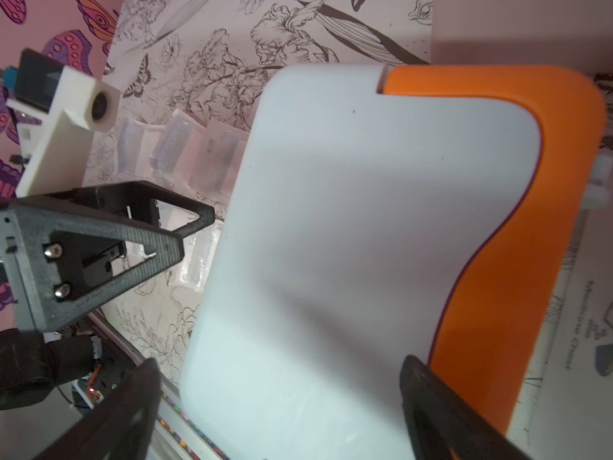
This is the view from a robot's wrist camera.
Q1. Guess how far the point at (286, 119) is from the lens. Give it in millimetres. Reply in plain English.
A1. The z-distance from the camera to the point at (286, 119) is 144 mm.

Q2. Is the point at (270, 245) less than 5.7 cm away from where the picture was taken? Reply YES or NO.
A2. NO

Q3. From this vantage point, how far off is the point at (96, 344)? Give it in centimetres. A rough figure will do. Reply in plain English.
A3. The point at (96, 344) has a depth from the camera of 39 cm.

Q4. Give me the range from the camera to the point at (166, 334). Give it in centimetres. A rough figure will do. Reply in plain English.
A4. The depth of the point at (166, 334) is 36 cm.

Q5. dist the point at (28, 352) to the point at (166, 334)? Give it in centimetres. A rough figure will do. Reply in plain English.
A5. A string stretched from the point at (28, 352) to the point at (166, 334) would measure 18 cm.

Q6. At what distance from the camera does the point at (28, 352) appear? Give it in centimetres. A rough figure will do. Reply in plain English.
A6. Measured from the camera, the point at (28, 352) is 31 cm away.

